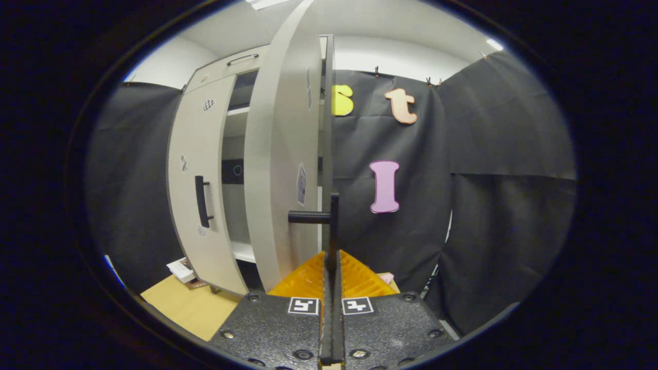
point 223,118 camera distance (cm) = 32.0
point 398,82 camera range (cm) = 81.4
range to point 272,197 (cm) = 8.8
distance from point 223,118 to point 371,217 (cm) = 84.3
